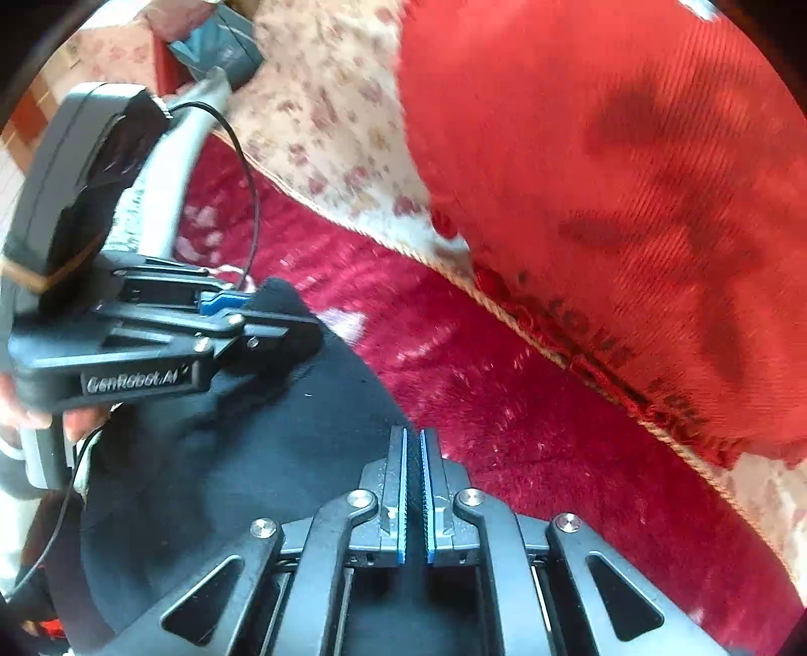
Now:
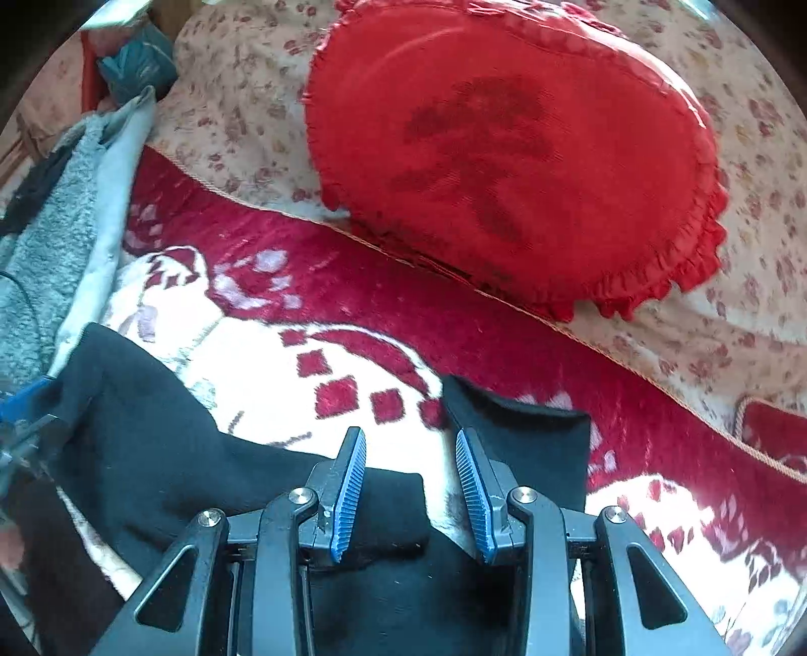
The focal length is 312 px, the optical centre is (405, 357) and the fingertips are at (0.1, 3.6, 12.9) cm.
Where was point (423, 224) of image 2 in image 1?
[598, 310]
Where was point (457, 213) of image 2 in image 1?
[659, 310]
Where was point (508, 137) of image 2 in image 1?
[781, 197]
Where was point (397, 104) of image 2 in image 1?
[573, 76]
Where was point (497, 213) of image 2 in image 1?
[727, 329]
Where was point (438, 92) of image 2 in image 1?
[659, 66]
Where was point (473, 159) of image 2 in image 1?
[713, 220]
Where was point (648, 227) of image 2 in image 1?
out of view
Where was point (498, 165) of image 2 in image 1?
[753, 246]
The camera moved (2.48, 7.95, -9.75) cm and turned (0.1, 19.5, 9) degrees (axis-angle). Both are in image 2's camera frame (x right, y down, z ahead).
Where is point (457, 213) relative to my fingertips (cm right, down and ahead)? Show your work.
Same point in image 1: (659, 310)
Lens distortion: large, but it mostly cancels out here
Corrected for the turn = (659, 310) rotated by (-0.1, -19.5, -9) degrees = (509, 294)
Parallax in y = 294 - 213 = 81 px
Pixels from centre = 294 - 357 = -63 px
Depth = (focal length * move down - pixels from centre * move ahead) / parallax = (312 * 7.95 - (-63) * (-9.75)) / 81 = (2480.4 - 614.25) / 81 = 1866.15 / 81 = 23.0 cm
Right of the camera ~ 4.2 cm
Down from the camera ~ -11.6 cm
From the fingertips = (right, down, depth) - fingertips = (4.2, -11.6, 23.0) - (0.1, 3.6, 12.9) = (4.1, -15.2, 10.1) cm
Between the fingers? no
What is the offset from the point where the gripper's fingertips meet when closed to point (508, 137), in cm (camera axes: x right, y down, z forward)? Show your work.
Same point in image 1: (781, 197)
Lens distortion: too large to triangulate
Depth by eye ~ 16.5 cm
Right of the camera ~ 7.0 cm
Down from the camera ~ -15.0 cm
From the fingertips = (right, down, depth) - fingertips = (7.0, -15.0, 16.5) - (0.1, 3.6, 12.9) = (6.9, -18.6, 3.6) cm
Between the fingers? no
